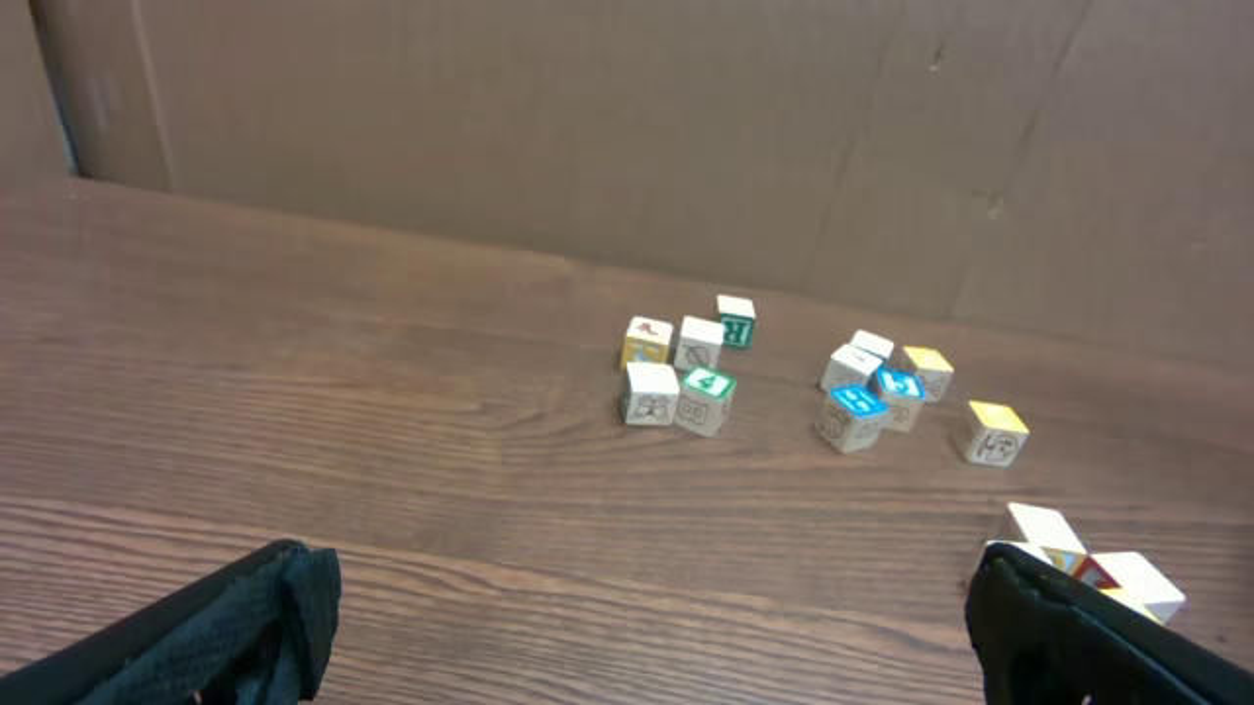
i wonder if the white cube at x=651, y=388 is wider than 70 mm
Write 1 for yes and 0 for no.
0
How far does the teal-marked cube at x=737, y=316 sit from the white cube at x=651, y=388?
Somewhere around 13.8 cm.
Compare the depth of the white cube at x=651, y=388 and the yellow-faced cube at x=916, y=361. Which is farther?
The yellow-faced cube is deeper.
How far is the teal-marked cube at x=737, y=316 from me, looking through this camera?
Estimated at 49.9 cm.
